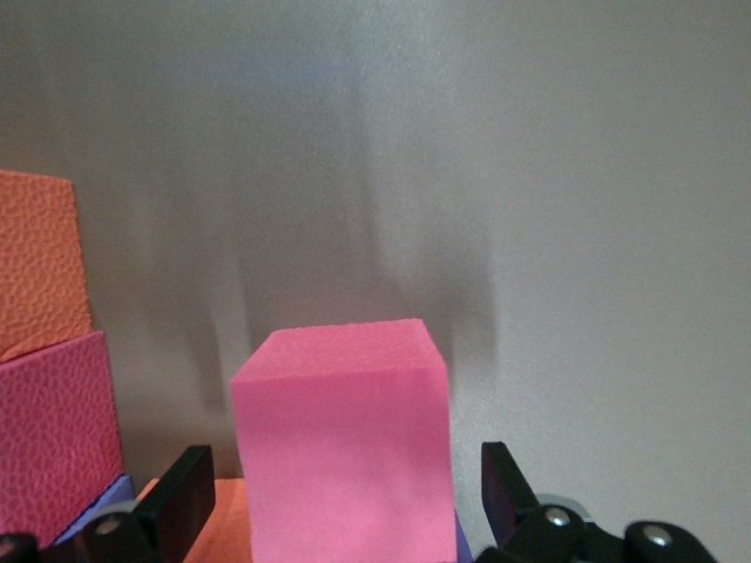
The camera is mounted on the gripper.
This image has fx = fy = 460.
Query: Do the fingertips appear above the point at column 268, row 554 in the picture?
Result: Yes
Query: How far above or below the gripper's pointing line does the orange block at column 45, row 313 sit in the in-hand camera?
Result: 5.0 centimeters up
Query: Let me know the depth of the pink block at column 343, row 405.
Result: Approx. 11.5 centimeters
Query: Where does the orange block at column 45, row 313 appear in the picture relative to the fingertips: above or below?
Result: Above
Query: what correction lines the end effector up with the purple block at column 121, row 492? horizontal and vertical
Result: 9.2 centimeters left, then 2.6 centimeters down
